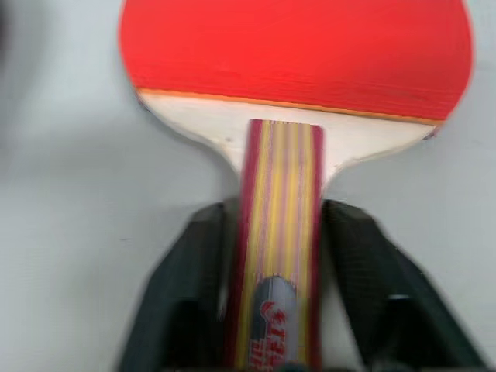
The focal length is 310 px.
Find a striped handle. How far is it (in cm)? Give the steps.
Position in the image: (280, 201)
Opposite edges: (238, 245), (317, 246)
Span in pixels = √((317 − 238)² + (246 − 245)²) = 79 px
True span ≈ 2.2 cm
Distance from the camera = focal length × true span ÷ span in pixels = 310 × 2.2 ÷ 79 = 8.6 cm
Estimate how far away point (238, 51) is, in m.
0.111
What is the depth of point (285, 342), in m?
0.073
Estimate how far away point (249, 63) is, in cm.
11.0
